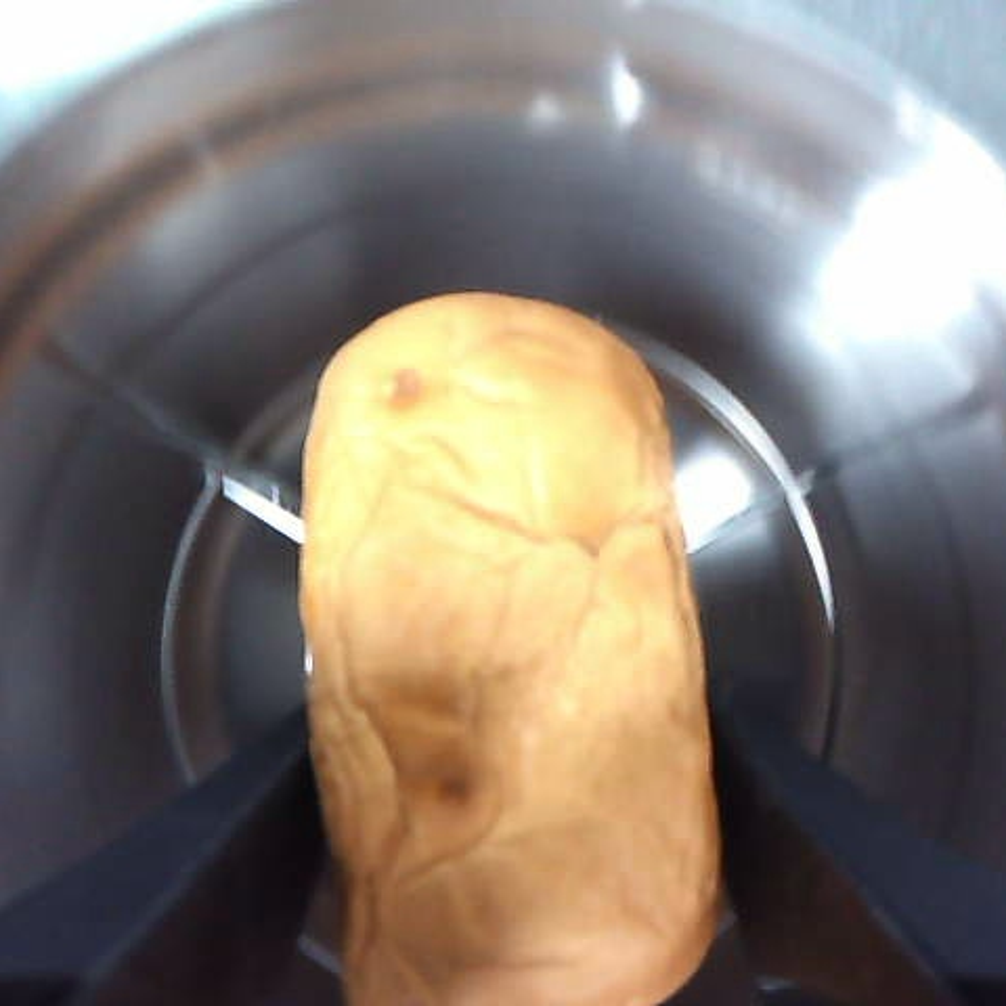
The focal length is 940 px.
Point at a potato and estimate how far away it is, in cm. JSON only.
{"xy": [514, 763], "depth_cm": 9.6}
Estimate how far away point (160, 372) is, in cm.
15.5
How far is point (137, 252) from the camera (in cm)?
14.7
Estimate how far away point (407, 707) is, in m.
0.097
